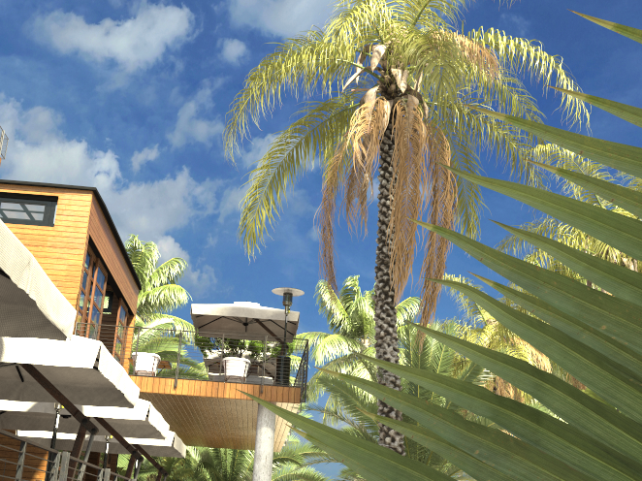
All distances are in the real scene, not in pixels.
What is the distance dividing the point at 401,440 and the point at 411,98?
5.96 m

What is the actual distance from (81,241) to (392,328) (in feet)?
23.0

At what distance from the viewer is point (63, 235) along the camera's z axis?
17.5 m

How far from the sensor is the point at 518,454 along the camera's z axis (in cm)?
45

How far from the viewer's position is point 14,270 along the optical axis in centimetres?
415

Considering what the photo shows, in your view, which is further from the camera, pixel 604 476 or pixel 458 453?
pixel 458 453

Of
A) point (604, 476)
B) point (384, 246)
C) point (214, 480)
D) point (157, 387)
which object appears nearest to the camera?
point (604, 476)

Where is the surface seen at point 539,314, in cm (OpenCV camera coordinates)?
(12, 4, 49)

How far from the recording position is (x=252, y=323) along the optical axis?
20.1 metres

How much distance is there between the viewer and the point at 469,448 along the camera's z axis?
18.6 inches

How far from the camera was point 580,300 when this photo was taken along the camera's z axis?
42 cm

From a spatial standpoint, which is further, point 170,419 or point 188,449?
point 188,449

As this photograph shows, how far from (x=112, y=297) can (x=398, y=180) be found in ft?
44.1

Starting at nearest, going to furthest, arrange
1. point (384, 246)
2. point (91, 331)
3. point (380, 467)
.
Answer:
1. point (380, 467)
2. point (384, 246)
3. point (91, 331)

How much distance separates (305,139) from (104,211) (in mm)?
5063

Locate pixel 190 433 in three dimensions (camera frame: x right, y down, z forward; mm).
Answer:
(-3715, 5509, 24214)

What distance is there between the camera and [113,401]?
8702 millimetres

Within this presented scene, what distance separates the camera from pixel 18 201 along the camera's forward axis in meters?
17.8

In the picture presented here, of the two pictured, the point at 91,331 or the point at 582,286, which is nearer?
the point at 582,286

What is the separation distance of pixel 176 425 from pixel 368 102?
11.0 metres

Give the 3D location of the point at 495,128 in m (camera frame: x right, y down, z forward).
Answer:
(3.23, -2.08, 16.19)

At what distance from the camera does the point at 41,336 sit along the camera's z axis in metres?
5.50

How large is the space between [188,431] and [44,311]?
19466mm
